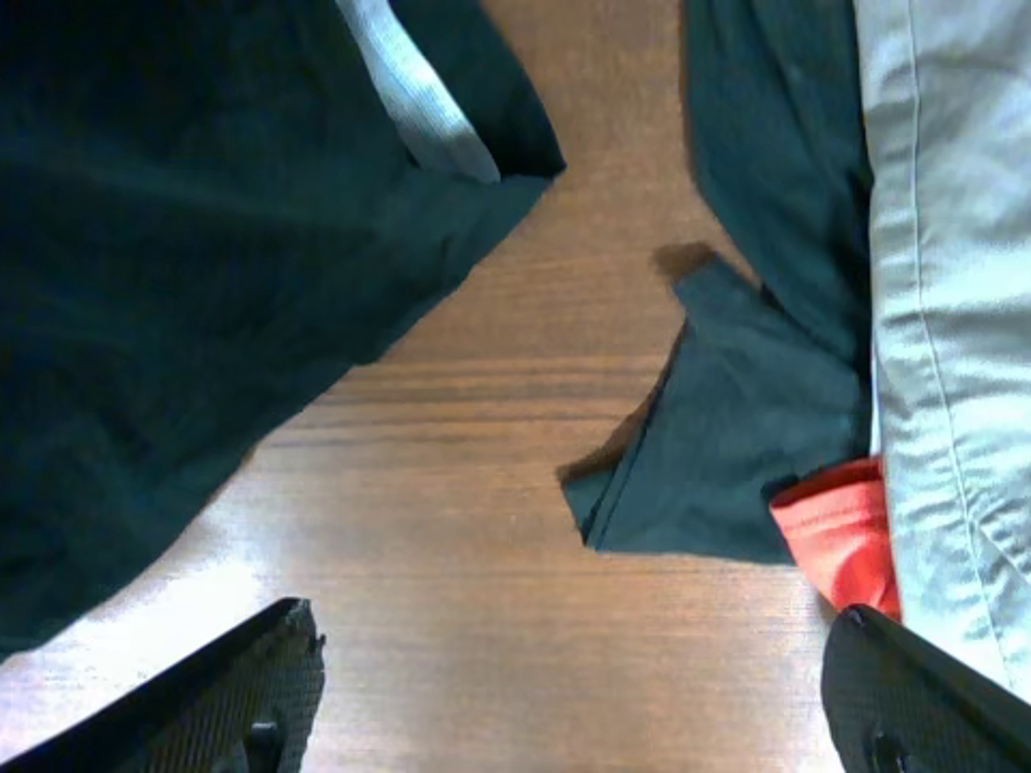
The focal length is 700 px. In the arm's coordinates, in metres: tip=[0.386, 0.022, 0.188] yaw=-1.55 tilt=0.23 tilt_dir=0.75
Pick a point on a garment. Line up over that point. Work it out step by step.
Garment: at (179, 232)
Going straight down, the gripper lands at: (649, 347)
Error right in the picture ≈ -0.209 m
Error up in the picture ≈ 0.044 m
Picture right, in the arm's axes = (cos(yaw), sin(yaw)) = (cos(-1.55), sin(-1.55)) = (0.021, -1.000)
Picture up, in the arm's axes = (-sin(yaw), cos(yaw)) = (1.000, 0.021)
Move = error right × picture right + error up × picture up = -0.209 × (0.021, -1.000) + 0.044 × (1.000, 0.021) = (0.040, 0.210) m
New position = tip + move = (0.386, 0.022) + (0.040, 0.210) = (0.426, 0.232) m
Distance to move = √(0.040² + 0.210²) = 0.214 m
Lined up to begin with (within 0.02 m)? 0.214 ≥ 0.02, so no
